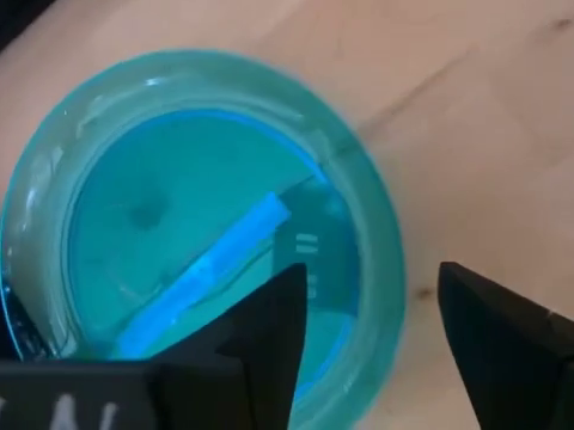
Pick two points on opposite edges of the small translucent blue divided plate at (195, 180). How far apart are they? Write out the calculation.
Real span: about 15.5 cm
Edges: (13, 177), (403, 277)
Apparent span = sqrt((403 - 13)^2 + (277 - 177)^2) = 403 px
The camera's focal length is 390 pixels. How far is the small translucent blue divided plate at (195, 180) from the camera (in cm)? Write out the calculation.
Depth = focal length * real span / apparent span = 390 * 15.5 / 403 = 15.0 cm
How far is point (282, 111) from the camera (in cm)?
13.5
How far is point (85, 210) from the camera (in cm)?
14.7
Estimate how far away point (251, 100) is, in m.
0.14
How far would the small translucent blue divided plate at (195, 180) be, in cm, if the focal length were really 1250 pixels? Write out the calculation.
Depth = focal length * real span / apparent span = 1250 * 15.5 / 403 = 48.1 cm
